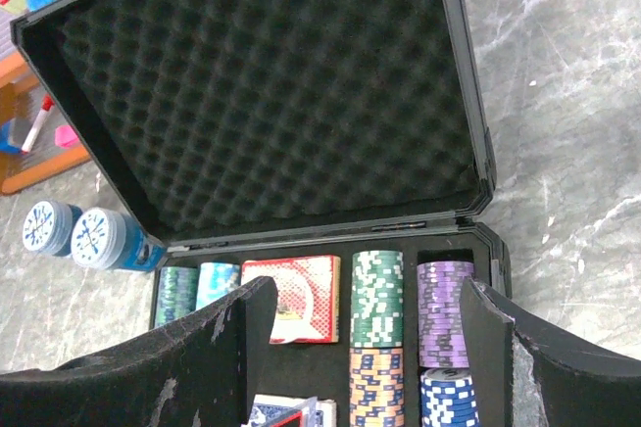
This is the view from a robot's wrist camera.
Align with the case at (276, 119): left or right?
left
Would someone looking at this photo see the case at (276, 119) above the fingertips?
yes
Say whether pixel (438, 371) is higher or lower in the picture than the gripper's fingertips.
lower
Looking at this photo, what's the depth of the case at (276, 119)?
about 0.321 m
